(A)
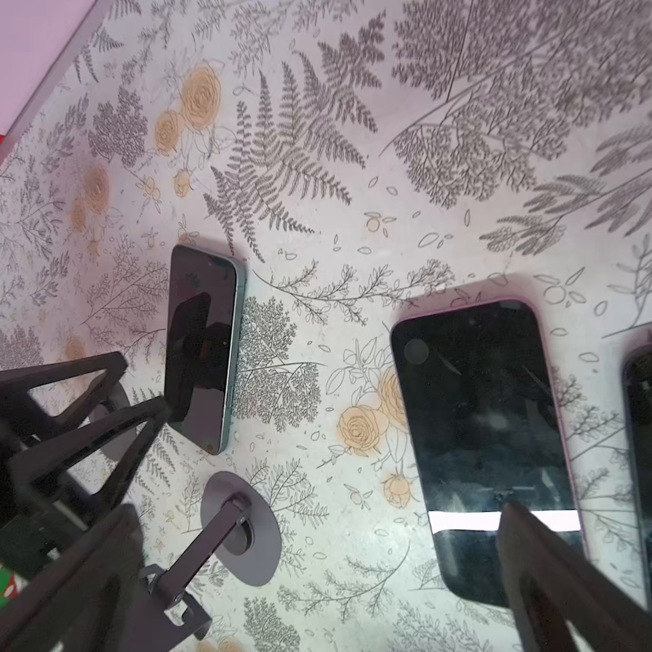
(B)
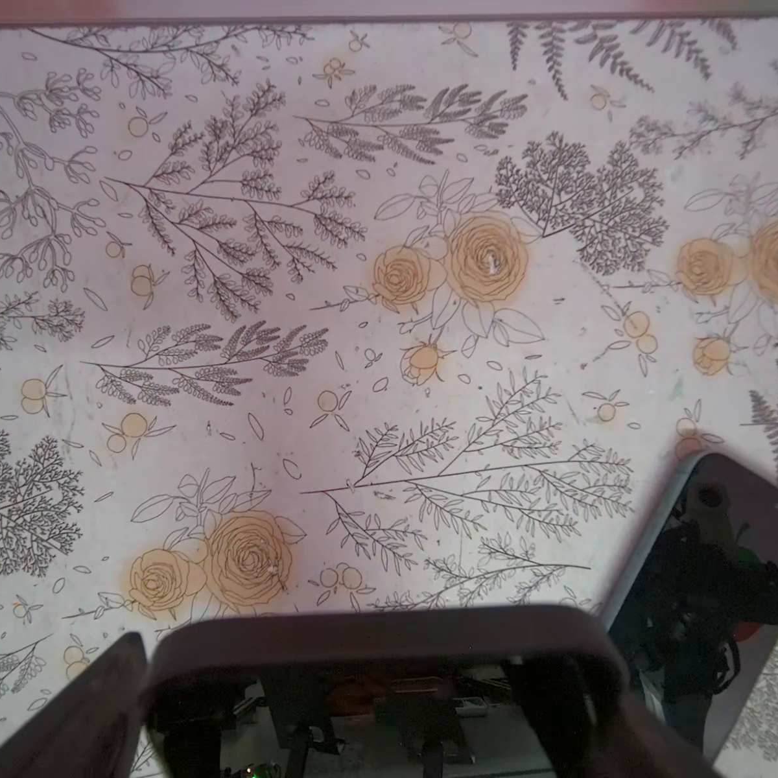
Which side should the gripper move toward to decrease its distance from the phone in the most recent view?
right
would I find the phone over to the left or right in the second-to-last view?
left
